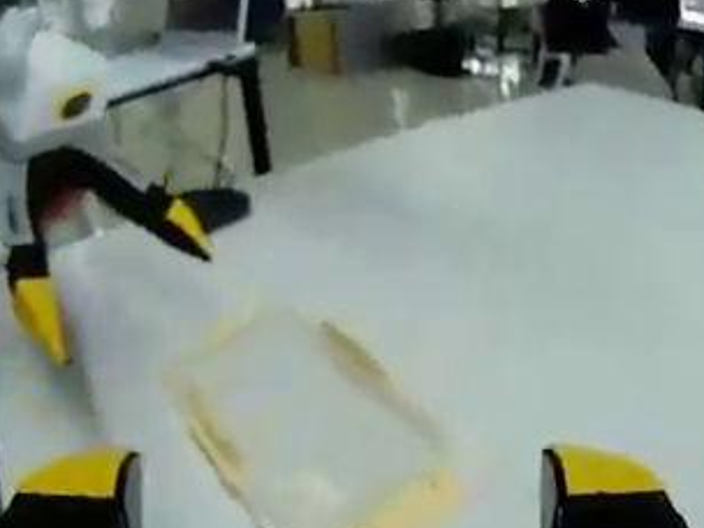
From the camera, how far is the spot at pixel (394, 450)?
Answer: 9.8 in
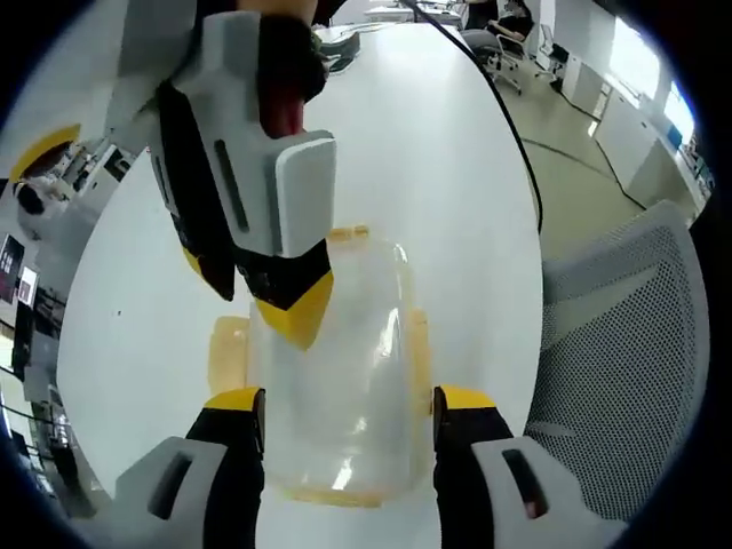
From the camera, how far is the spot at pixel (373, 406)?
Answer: 7.1 in
